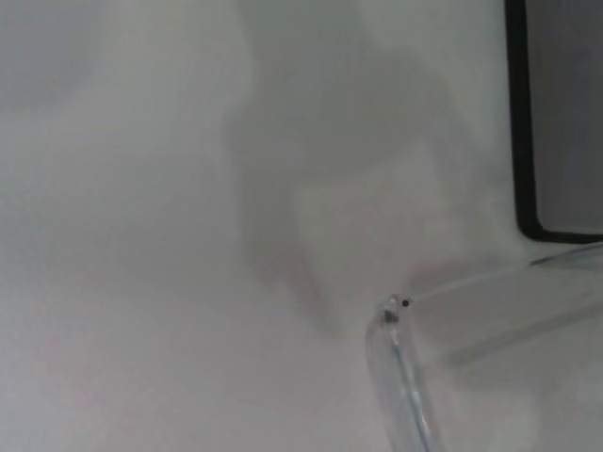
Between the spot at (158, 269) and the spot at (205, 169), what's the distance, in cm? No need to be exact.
4 cm.

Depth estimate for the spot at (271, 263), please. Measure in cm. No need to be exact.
23 cm.

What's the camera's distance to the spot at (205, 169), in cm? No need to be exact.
23 cm.

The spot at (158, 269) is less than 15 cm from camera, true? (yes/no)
No.

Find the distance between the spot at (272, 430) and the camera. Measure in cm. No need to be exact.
22 cm.

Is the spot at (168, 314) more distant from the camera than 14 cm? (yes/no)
Yes.

